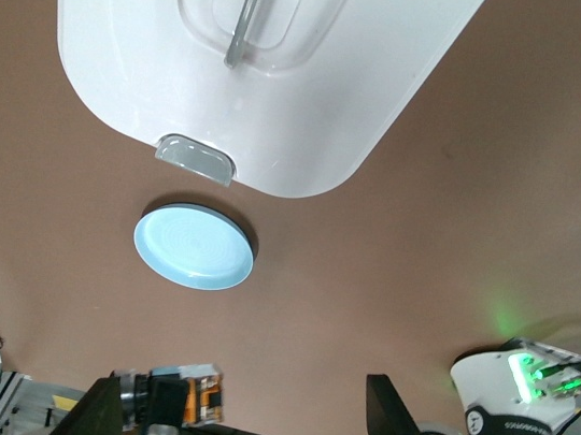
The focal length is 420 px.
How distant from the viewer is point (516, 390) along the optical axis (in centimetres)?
70.0

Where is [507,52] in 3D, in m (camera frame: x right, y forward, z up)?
(0.208, 0.413, 0.159)

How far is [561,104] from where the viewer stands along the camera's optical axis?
17.45 inches

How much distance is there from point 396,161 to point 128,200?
38.2 cm

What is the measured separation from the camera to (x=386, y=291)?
68.7cm

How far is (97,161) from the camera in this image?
0.560m

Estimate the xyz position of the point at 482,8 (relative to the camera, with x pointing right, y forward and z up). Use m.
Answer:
(0.173, 0.389, 0.190)

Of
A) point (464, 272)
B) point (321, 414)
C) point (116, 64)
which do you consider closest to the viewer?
point (116, 64)

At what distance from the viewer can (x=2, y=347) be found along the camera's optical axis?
1026 mm

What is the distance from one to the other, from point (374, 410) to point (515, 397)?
0.701 metres

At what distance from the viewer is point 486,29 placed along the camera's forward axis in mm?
401

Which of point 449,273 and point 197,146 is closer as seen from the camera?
point 197,146

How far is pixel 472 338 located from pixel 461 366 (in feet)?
0.239

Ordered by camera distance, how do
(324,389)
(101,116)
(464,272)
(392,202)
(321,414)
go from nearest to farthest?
(101,116) < (392,202) < (464,272) < (324,389) < (321,414)

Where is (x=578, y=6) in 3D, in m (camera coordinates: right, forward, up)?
(0.252, 0.382, 0.185)

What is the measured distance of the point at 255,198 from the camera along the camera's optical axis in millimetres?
576

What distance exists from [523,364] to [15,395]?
135.0 centimetres

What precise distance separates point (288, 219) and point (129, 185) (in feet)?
0.761

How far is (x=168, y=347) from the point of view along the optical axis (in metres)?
0.914

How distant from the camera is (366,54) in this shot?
0.274 m

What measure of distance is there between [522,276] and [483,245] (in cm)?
9.4

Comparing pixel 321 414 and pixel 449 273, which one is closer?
pixel 449 273

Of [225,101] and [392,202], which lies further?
[392,202]
